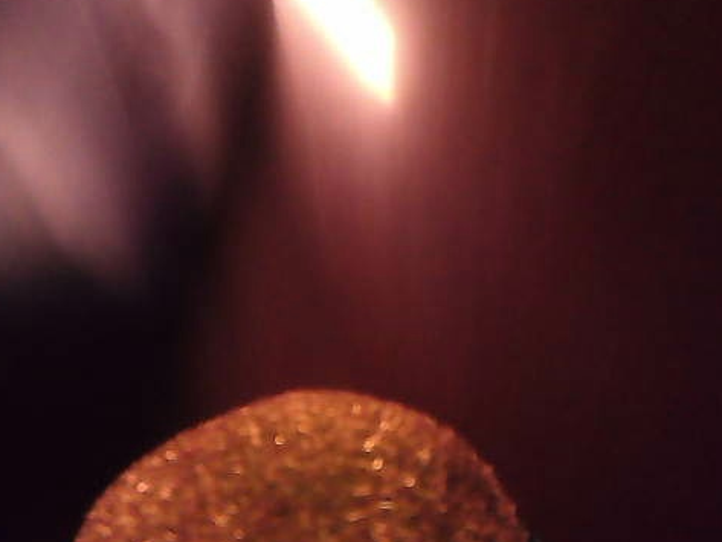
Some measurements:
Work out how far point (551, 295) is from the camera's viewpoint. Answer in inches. 7.3
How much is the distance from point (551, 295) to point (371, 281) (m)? 0.049
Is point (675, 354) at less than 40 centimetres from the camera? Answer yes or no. Yes.
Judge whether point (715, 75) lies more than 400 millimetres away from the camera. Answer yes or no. No.
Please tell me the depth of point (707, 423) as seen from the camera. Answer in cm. 17.3
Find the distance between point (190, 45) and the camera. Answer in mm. 179
